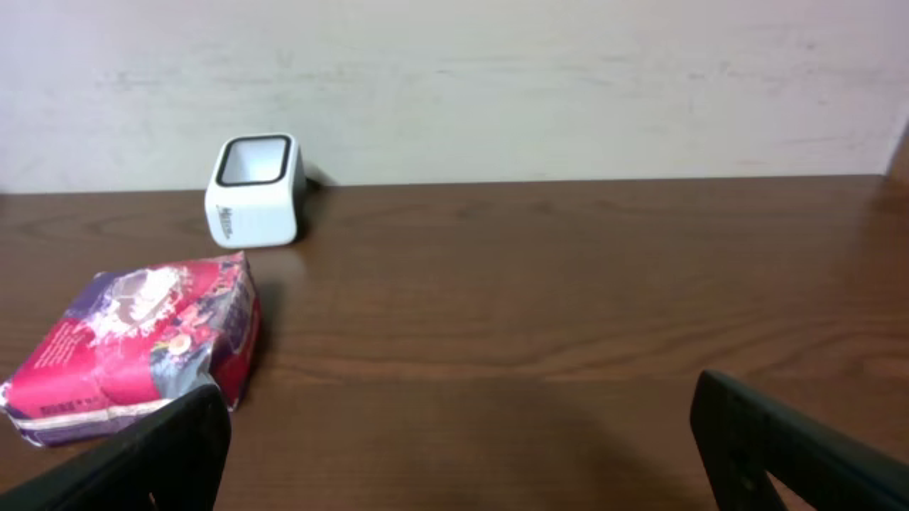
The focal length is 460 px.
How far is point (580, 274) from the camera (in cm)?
42.0
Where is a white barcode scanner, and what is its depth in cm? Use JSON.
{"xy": [250, 190], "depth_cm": 46.0}
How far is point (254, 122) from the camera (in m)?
0.573
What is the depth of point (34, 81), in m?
0.554
